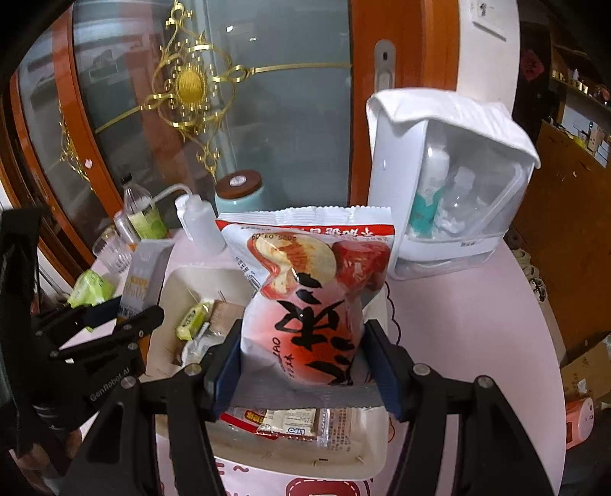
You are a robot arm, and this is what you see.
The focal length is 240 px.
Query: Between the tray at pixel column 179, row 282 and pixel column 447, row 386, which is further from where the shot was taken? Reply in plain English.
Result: The tray at pixel column 179, row 282 is the more distant one.
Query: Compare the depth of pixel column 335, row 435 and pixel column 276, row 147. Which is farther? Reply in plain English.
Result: I think pixel column 276, row 147.
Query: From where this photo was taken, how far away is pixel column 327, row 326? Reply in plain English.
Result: I'd estimate 9.0 centimeters.
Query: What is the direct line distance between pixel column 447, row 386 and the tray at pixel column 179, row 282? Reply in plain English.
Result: It's about 37.6 centimeters.
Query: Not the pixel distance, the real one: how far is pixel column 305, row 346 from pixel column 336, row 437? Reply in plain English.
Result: approx 20.5 centimeters
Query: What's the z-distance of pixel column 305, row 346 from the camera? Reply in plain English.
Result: 8.9 centimeters, roughly.
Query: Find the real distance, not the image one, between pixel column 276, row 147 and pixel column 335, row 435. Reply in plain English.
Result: Approximately 48.8 centimeters.
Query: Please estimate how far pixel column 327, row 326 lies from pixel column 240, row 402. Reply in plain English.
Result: roughly 5.8 centimeters
